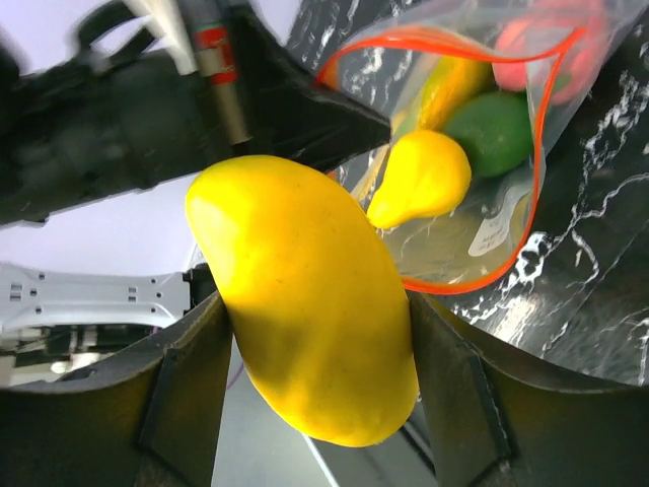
- Can you tell how far the large yellow mango located at x=307, y=279 is from the camera? (Unit: millimeters)
- Estimated at 114 millimetres.
- From end to end, how long is the large yellow mango located at x=307, y=279? (Unit: millimeters)
- 103 millimetres.
- I'd like to know the width of the large yellow mango located at x=307, y=279. (Unit: millimeters)
- It measures about 56 millimetres.
